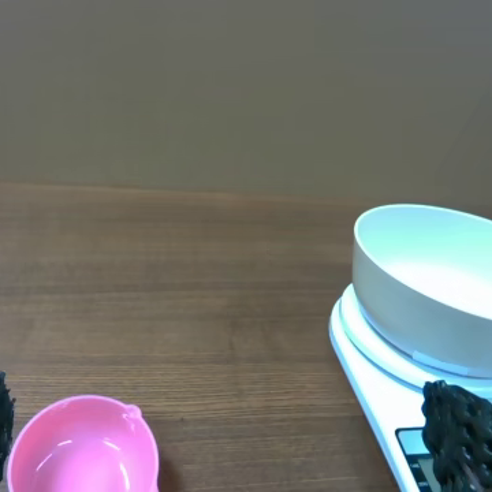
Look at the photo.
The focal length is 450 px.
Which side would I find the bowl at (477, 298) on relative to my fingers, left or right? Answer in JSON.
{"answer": "right"}

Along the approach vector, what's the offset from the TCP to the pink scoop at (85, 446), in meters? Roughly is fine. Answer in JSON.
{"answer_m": 0.11}

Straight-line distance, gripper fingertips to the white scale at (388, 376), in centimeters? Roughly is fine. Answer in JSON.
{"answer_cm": 26}

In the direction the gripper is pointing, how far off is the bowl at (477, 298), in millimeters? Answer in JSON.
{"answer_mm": 249}

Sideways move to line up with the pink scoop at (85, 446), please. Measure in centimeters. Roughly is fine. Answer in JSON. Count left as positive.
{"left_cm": 8}

